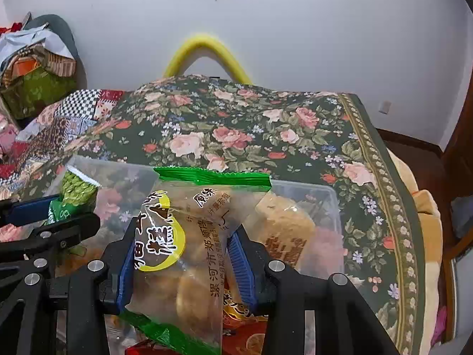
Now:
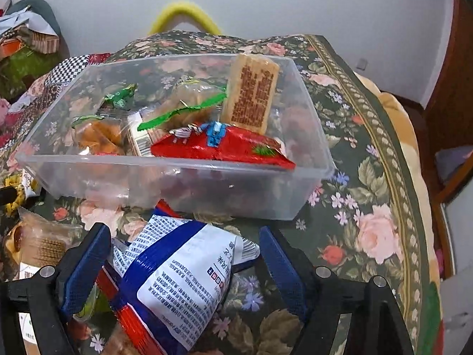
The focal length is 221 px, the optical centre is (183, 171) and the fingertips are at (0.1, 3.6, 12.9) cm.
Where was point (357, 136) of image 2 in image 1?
[383, 272]
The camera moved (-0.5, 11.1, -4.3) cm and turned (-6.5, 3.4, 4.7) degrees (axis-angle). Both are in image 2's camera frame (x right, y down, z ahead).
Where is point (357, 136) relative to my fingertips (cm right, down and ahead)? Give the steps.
In image 1: (383, 272)
Lens distortion: too large to triangulate
Depth ≈ 20.1 cm
Right of the camera ≈ 20.8 cm
Down from the camera ≈ -4.2 cm
From the fingertips = (right, down, depth) - fingertips = (20.8, -4.2, 20.1) - (0.1, 3.6, 12.9) = (20.7, -7.8, 7.2) cm
Would closing now pinch that exact spot? no
